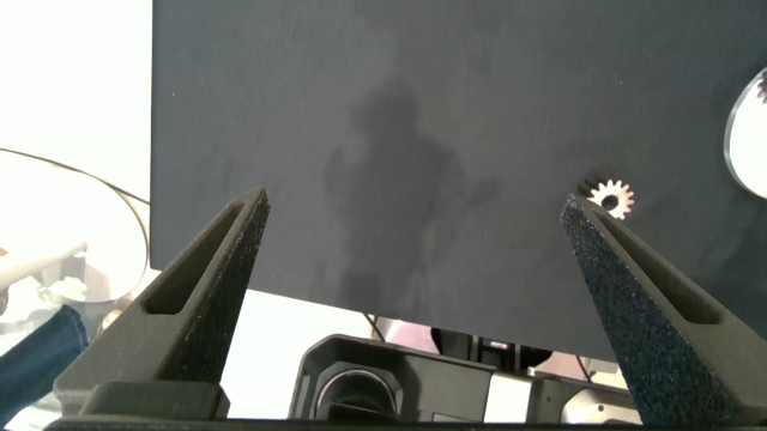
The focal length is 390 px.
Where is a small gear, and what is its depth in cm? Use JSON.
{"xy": [611, 193], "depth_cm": 34.1}
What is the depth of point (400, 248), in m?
0.39
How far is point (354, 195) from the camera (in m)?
0.38
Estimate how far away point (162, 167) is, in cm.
37.7
